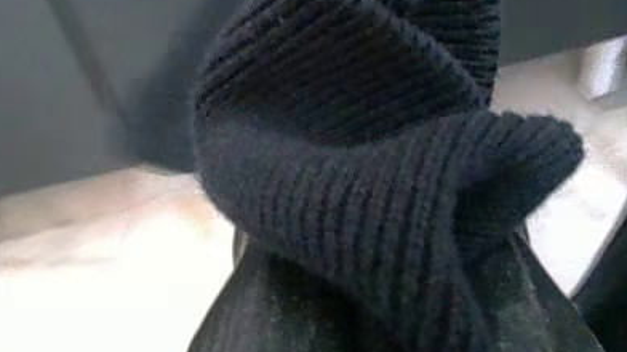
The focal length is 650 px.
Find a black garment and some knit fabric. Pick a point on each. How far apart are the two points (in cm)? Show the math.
Black garment: pixel (319, 68), depth: about 7.1 cm
Knit fabric: pixel (402, 212), depth: about 5.7 cm
Gap in the image plane: about 1.6 cm
Depth gap = 7.1 - 5.7 = 1.4 cm
Total distance = sqrt(gap in the image plane^2 + depth gap^2) = sqrt(1.6^2 + 1.4^2) = 2.1 cm
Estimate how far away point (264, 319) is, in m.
0.060
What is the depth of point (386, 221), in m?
0.057
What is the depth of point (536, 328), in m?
0.062
